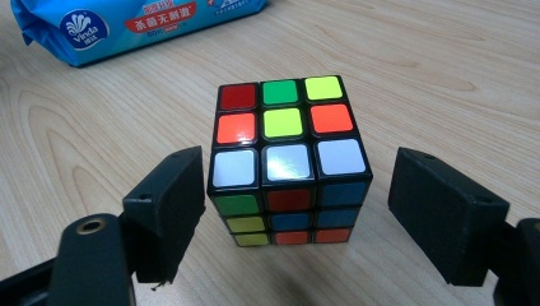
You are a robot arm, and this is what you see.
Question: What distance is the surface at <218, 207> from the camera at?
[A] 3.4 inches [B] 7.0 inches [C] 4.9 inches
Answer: [A] 3.4 inches

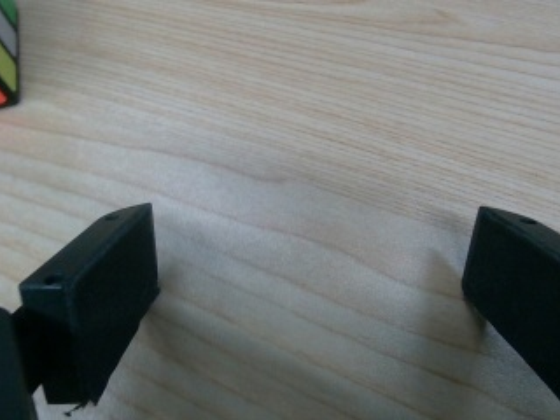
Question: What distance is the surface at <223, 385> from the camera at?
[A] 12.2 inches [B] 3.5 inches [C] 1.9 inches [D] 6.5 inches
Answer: [B] 3.5 inches

